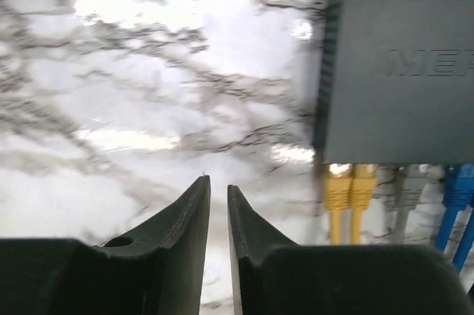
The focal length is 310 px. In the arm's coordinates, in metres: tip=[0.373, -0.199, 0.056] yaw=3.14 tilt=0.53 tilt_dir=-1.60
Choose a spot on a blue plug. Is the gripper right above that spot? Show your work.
Blue plug: pixel (461, 177)
Going straight down, the gripper lands at: (214, 164)
Gap right in the image ≈ 0.136 m
Gap up in the image ≈ -0.002 m
Image right, in the arm's axes = (cos(yaw), sin(yaw)) = (cos(3.14), sin(3.14)) = (-1.000, 0.002)
Image up, in the arm's axes = (-sin(yaw), cos(yaw)) = (-0.002, -1.000)
Move = gap right × image right + gap up × image up = 0.136 × (-1.000, 0.002) + (-0.002) × (-0.002, -1.000) = (-0.136, 0.002) m
New position = tip + move = (0.373, -0.199) + (-0.136, 0.002) = (0.237, -0.197) m
Distance to move = √((-0.136)² + 0.002²) = 0.136 m
Lined up (within 0.02 m)? 0.136 ≥ 0.02, so no
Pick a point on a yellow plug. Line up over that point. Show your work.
Yellow plug: pixel (337, 173)
Going straight down, the gripper lands at: (214, 164)
Gap right in the image ≈ 0.066 m
Gap up in the image ≈ 0.001 m
Image right, in the arm's axes = (cos(yaw), sin(yaw)) = (cos(3.14), sin(3.14)) = (-1.000, 0.002)
Image up, in the arm's axes = (-sin(yaw), cos(yaw)) = (-0.002, -1.000)
Move = gap right × image right + gap up × image up = 0.066 × (-1.000, 0.002) + 0.001 × (-0.002, -1.000) = (-0.066, -0.001) m
New position = tip + move = (0.373, -0.199) + (-0.066, -0.001) = (0.307, -0.200) m
Distance to move = √((-0.066)² + (-0.001)²) = 0.066 m
Already lined up (within 0.02 m)? 0.066 ≥ 0.02, so no
